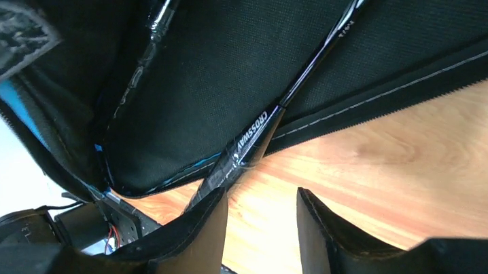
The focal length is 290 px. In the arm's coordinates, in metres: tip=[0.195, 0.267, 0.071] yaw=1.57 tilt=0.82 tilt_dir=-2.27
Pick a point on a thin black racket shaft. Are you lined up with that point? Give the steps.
Thin black racket shaft: pixel (251, 142)
Going straight down, the gripper lands at: (309, 161)
Offset right in the picture ≈ -0.037 m
Offset up in the picture ≈ 0.010 m
Picture right, in the arm's axes = (cos(yaw), sin(yaw)) = (cos(1.57), sin(1.57)) = (0.001, 1.000)
Picture up, in the arm's axes = (-sin(yaw), cos(yaw)) = (-1.000, 0.001)
Move = offset right × picture right + offset up × picture up = -0.037 × (0.001, 1.000) + 0.010 × (-1.000, 0.001) = (-0.010, -0.037) m
New position = tip + move = (0.195, 0.267) + (-0.010, -0.037) = (0.185, 0.230) m
Length of the move = √((-0.010)² + (-0.037)²) = 0.038 m
Lined up (within 0.02 m)? 0.038 ≥ 0.02, so no
